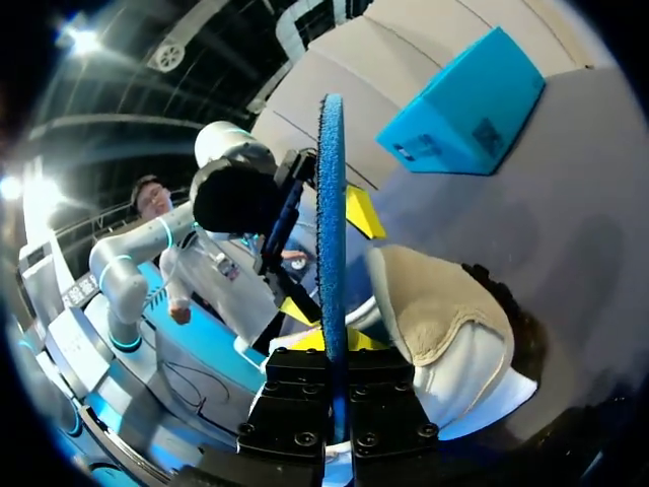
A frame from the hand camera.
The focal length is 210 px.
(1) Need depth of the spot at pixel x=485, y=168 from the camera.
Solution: The distance from the camera to the spot at pixel x=485, y=168 is 22.9 cm.
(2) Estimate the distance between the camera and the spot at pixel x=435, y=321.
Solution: Seen from the camera, the spot at pixel x=435, y=321 lies at a depth of 6.7 cm.
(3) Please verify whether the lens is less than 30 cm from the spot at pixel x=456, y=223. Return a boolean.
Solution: True
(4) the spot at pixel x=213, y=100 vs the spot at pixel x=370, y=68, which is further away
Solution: Of the pair the spot at pixel x=213, y=100 and the spot at pixel x=370, y=68, the one farther out is the spot at pixel x=213, y=100.
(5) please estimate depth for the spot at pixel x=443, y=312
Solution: From where the picture was taken, the spot at pixel x=443, y=312 is about 6.8 cm away.
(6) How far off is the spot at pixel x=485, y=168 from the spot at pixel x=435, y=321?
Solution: The Euclidean distance from the spot at pixel x=435, y=321 to the spot at pixel x=485, y=168 measures 26.9 cm.
